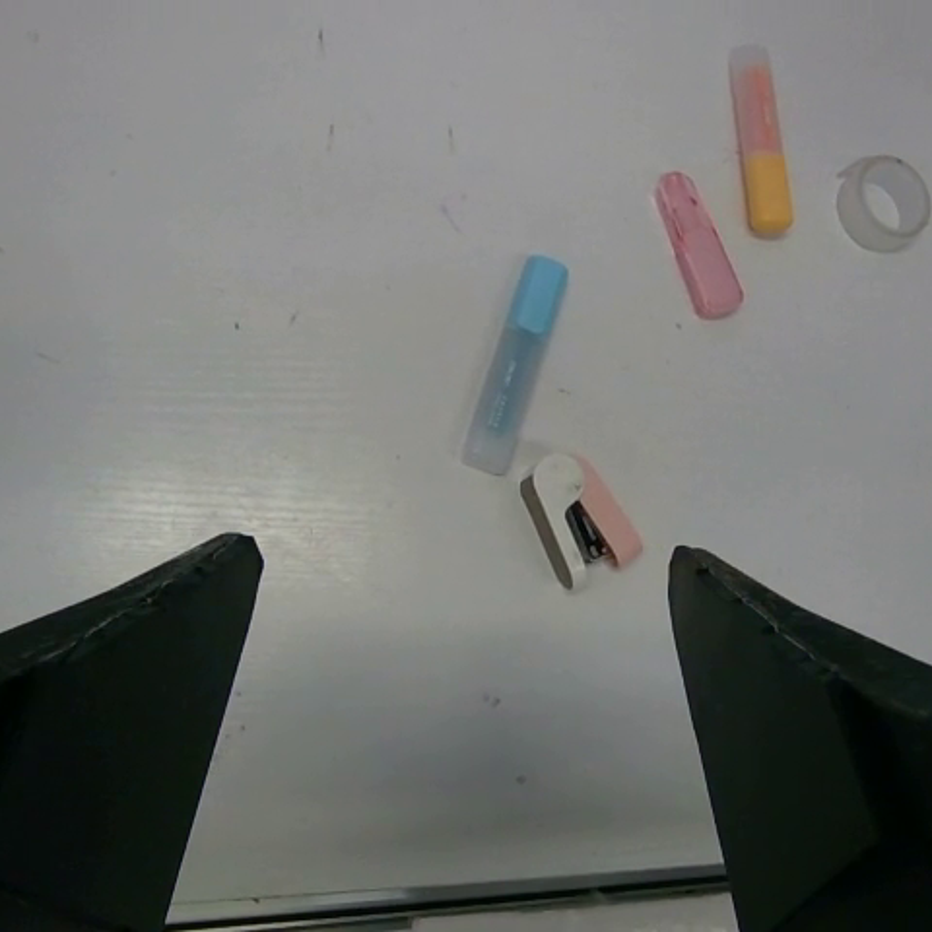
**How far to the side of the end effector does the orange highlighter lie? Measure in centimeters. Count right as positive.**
16.0

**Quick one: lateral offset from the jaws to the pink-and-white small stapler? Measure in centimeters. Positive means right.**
4.9

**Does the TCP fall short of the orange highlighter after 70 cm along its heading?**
no

